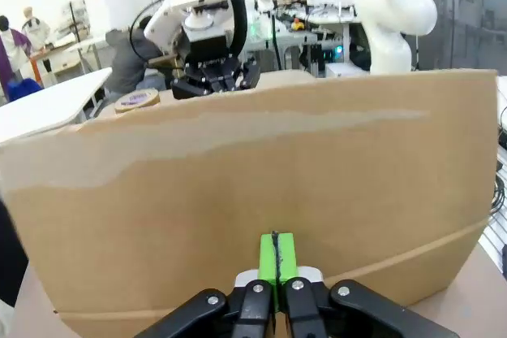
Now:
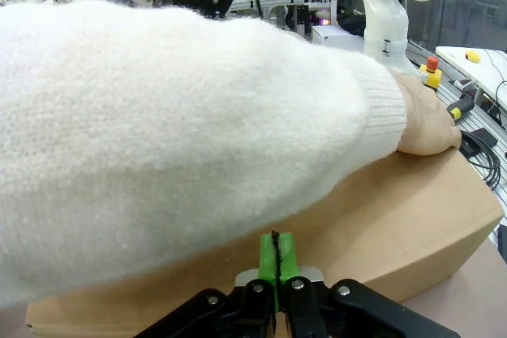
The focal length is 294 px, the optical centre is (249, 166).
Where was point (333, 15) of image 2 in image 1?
[346, 53]
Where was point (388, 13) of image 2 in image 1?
[392, 48]
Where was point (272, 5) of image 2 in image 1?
[286, 45]
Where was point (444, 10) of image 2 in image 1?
[454, 41]
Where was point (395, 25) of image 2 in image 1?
[398, 60]
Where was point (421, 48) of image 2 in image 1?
hidden
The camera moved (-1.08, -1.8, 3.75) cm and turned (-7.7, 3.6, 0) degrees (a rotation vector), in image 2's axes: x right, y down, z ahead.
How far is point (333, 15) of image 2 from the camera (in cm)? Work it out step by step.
In image 1: (346, 53)
Lens distortion: too large to triangulate
Depth by eye ≈ 211.1 cm
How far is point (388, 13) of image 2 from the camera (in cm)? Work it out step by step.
In image 1: (392, 48)
Lens distortion: too large to triangulate
Depth by eye ≈ 56.0 cm
